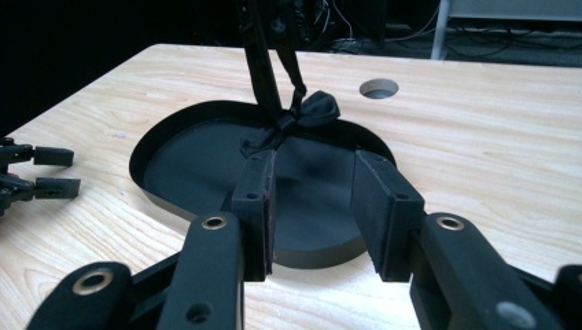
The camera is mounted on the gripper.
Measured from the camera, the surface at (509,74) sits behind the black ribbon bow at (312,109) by 0.09 metres.
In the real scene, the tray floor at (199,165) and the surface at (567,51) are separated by 1.89 metres, point to point.
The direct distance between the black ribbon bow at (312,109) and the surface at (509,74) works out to 0.27 metres.
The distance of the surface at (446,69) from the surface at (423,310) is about 0.40 metres.
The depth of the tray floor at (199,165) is 0.34 metres.
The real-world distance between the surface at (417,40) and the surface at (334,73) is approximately 1.61 metres.
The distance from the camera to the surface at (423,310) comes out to 0.07 metres.
